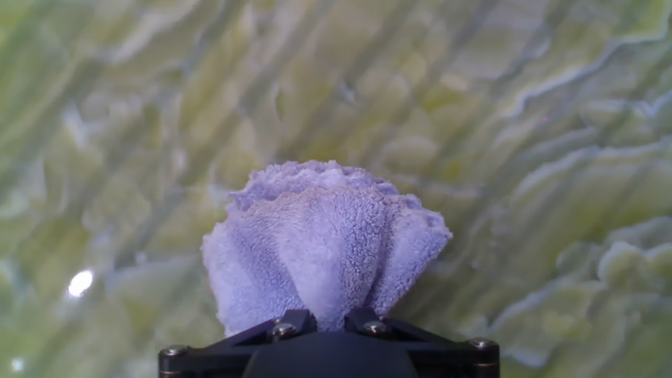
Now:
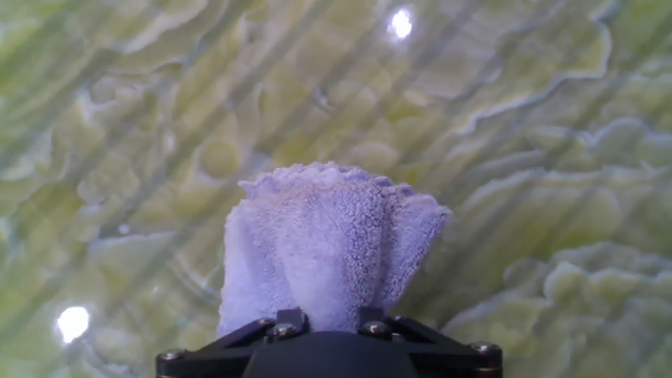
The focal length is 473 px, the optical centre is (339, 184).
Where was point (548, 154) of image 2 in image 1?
[602, 130]
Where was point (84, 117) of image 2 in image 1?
[77, 139]
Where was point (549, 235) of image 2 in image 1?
[603, 219]
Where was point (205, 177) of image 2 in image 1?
[224, 195]
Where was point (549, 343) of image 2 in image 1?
[602, 328]
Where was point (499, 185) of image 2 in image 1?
[549, 170]
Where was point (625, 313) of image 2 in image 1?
out of view
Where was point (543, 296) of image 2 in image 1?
[597, 279]
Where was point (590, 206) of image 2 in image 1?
[646, 183]
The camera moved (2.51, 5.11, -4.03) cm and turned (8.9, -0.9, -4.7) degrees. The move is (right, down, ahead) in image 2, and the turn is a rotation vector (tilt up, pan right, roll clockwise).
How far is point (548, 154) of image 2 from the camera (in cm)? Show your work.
In image 1: (602, 130)
Lens distortion: small
Without the rotation = (602, 130) rotated by (-8.9, 0.9, 4.7) degrees = (612, 226)
Parallax in y = 226 - 154 = 72 px
Pixels from centre = 226 - 184 = 42 px
Depth = (focal length × move down - pixels from centre × move ahead) / parallax = (473 × 5.11 - 42 × (-4.03)) / 72 = (2417.03 - (-169.26)) / 72 = 2586.29 / 72 = 35.9 cm
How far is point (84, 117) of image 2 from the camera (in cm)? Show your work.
In image 1: (77, 139)
Lens distortion: small
Without the rotation = (77, 139) rotated by (-8.9, 0.9, 4.7) degrees = (90, 192)
Parallax in y = 192 - 117 = 75 px
Pixels from centre = 192 - 184 = 8 px
Depth = (focal length × move down - pixels from centre × move ahead) / parallax = (473 × 5.11 - 8 × (-4.03)) / 75 = (2417.03 - (-32.24)) / 75 = 2449.27 / 75 = 32.7 cm
